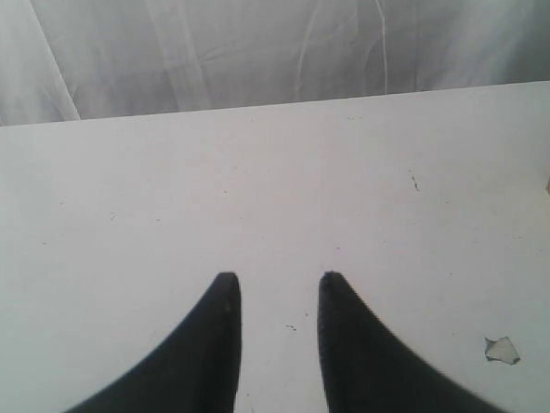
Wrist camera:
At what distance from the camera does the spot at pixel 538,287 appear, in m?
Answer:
0.353 meters
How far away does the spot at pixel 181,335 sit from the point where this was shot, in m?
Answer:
0.087 meters
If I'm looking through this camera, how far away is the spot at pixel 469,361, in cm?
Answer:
30.6 centimeters
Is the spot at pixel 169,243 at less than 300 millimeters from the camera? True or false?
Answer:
false
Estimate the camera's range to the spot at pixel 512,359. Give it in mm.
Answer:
303 millimeters
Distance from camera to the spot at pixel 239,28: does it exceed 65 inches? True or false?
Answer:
false
